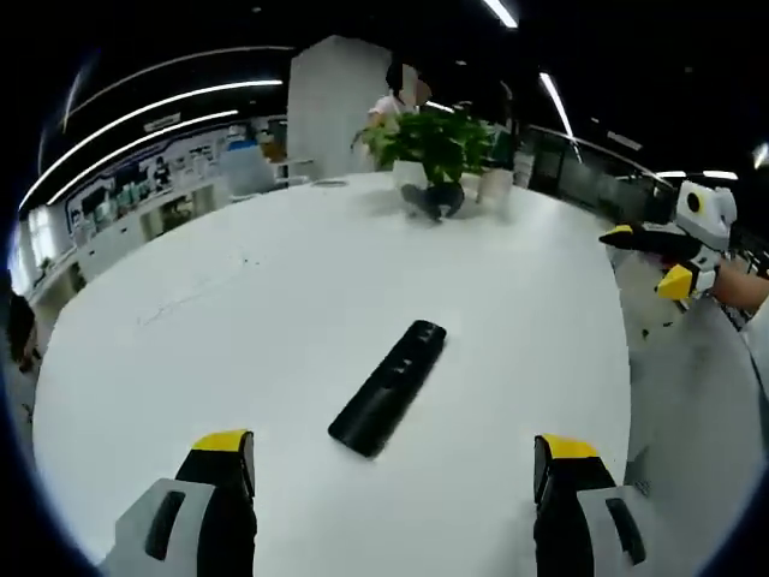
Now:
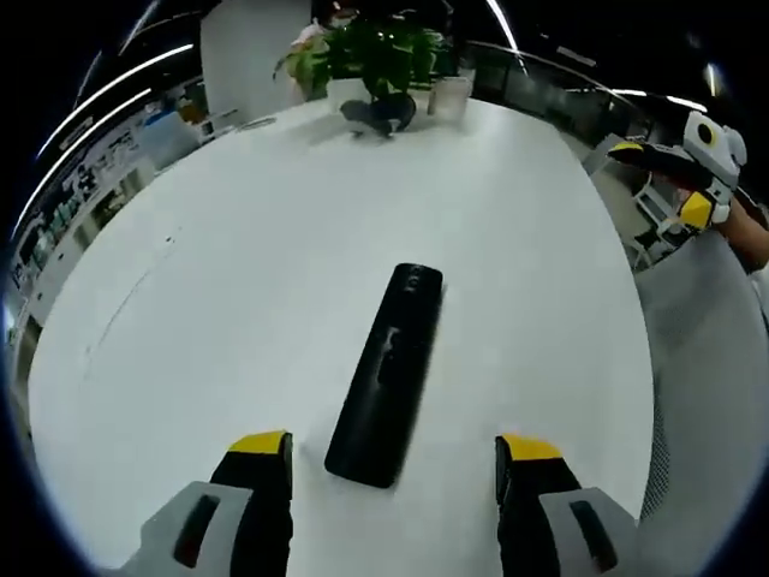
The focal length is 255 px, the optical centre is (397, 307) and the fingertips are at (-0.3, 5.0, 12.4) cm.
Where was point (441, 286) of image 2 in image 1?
[443, 340]
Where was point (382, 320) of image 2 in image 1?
[394, 355]
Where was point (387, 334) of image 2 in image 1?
[398, 363]
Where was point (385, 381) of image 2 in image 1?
[393, 388]
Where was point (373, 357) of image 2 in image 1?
[382, 375]
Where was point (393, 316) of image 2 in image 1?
[405, 353]
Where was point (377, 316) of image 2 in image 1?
[391, 352]
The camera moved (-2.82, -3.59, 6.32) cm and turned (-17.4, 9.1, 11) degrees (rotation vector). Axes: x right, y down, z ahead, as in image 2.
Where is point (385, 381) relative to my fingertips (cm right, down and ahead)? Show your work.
Match in image 1: (393, 388)
Lens distortion: small
With the camera's turn undone = (393, 388) rotated by (17.4, -9.1, -11) degrees = (361, 312)
Parallax in y = 312 - 381 = -69 px
Pixels from centre = 312 - 307 = 5 px
Depth = (focal length * move down - pixels from centre * move ahead) / parallax = (255 * (-3.59) - 5 * 6.32) / (-69) = (-915.45 - 31.6) / (-69) = -947.05 / (-69) = 13.7 cm
Right of the camera = (x - centre x) * depth / focal length = (385 - 397) * 13.7 / 255 = -0.6 cm
Down from the camera = (y - centre y) * depth / focal length = (381 - 307) * 13.7 / 255 = 4.0 cm
From the fingertips = (right, down, depth) - fingertips = (-0.6, 4.0, 13.7) - (-0.3, 5.0, 12.4) = (-0.3, -1.0, 1.3) cm
Would the fingertips close on that exact spot? maybe
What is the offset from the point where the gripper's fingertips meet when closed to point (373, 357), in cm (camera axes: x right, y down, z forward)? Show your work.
Match in image 1: (382, 375)
Lens distortion: small
With the camera's turn undone = (382, 375) rotated by (17.4, -9.1, -11) degrees = (348, 302)
Parallax in y = 302 - 357 = -55 px
Pixels from centre = 302 - 307 = -5 px
Depth = (focal length * move down - pixels from centre * move ahead) / parallax = (255 * (-3.59) - (-5) * 6.32) / (-55) = (-915.45 - (-31.6)) / (-55) = -883.85 / (-55) = 16.1 cm
Right of the camera = (x - centre x) * depth / focal length = (373 - 397) * 16.1 / 255 = -1.5 cm
Down from the camera = (y - centre y) * depth / focal length = (357 - 307) * 16.1 / 255 = 3.2 cm
From the fingertips = (right, down, depth) - fingertips = (-1.5, 3.2, 16.1) - (-0.3, 5.0, 12.4) = (-1.2, -1.8, 3.7) cm
Would the fingertips close on that exact spot? no
